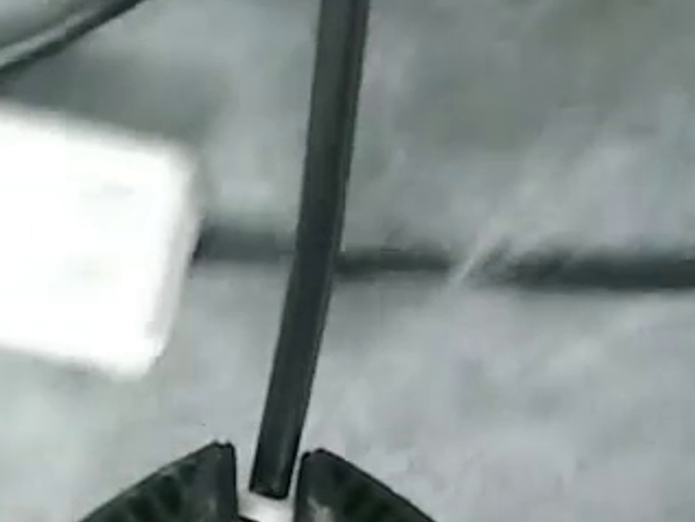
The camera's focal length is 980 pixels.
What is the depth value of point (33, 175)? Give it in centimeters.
It's roughly 14.0cm from the lens.
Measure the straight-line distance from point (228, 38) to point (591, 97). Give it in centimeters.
I'd say 5.5cm.
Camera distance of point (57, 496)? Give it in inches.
7.0in or so.
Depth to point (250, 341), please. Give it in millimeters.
About 166mm.
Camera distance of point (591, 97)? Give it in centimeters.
Its depth is about 15.0cm.
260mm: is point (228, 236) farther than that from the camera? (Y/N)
N.
